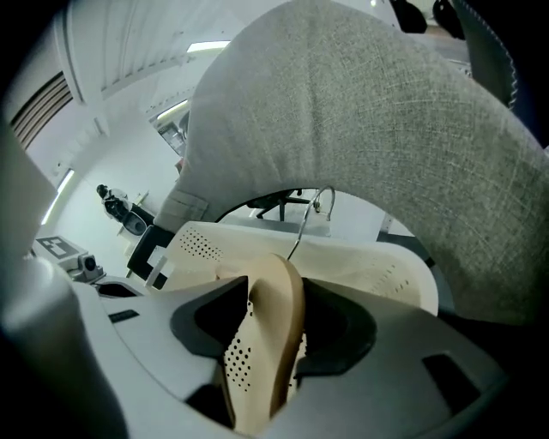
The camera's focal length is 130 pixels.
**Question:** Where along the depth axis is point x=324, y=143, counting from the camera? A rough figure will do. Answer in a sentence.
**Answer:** The camera sees point x=324, y=143 at a depth of 13 centimeters.

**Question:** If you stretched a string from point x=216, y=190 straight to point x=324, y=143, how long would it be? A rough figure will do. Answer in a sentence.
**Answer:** Point x=216, y=190 and point x=324, y=143 sit about 22 centimeters from each other.

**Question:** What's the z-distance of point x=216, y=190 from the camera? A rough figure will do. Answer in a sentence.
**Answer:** Point x=216, y=190 has a depth from the camera of 25 centimeters.

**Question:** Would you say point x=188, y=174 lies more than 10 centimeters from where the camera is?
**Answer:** Yes.

